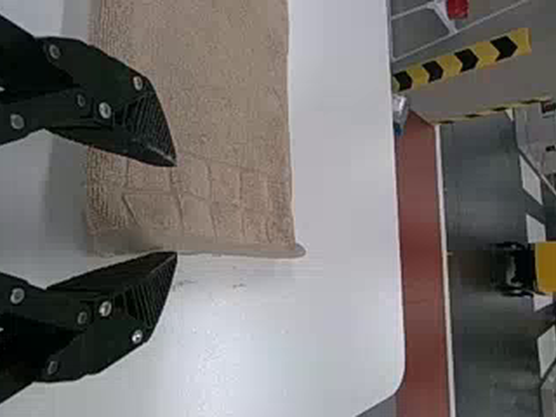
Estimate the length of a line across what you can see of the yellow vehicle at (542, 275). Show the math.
Physical span ≈ 51.9 cm
Edge pixels: (541, 244), (543, 293)
Apparent span = √((543 − 541)² + (293 − 244)²) = 49 px
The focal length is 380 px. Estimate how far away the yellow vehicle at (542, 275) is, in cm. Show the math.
Distance from the camera = focal length × physical span ÷ apparent span = 380 × 51.9 ÷ 49 = 402.5 cm
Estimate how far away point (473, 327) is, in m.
3.363
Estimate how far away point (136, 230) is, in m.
0.210
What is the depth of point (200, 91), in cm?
26.0
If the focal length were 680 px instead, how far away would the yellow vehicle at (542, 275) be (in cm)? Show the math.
Distance from the camera = focal length × physical span ÷ apparent span = 680 × 51.9 ÷ 49 = 720.2 cm
